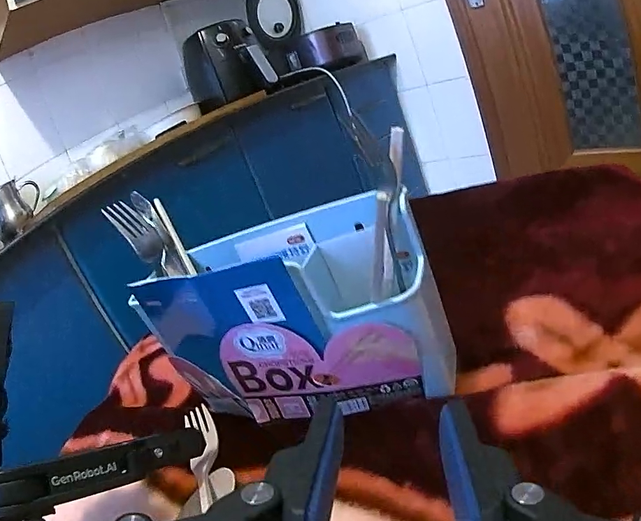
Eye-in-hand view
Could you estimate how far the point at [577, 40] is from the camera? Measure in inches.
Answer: 40.4 inches
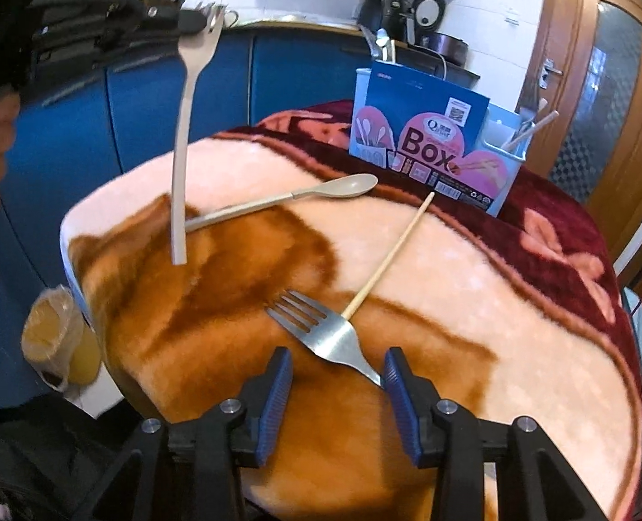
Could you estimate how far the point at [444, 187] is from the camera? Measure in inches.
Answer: 10.2 inches
